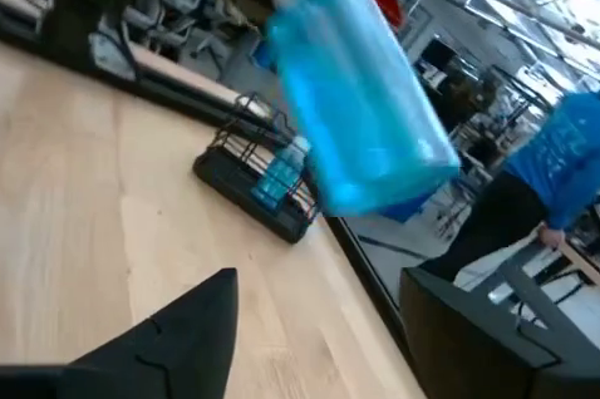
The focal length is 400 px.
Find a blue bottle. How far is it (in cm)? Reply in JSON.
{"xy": [284, 170], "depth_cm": 46.5}
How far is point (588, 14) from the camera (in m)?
4.68
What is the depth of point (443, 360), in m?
0.08
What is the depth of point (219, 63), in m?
3.39
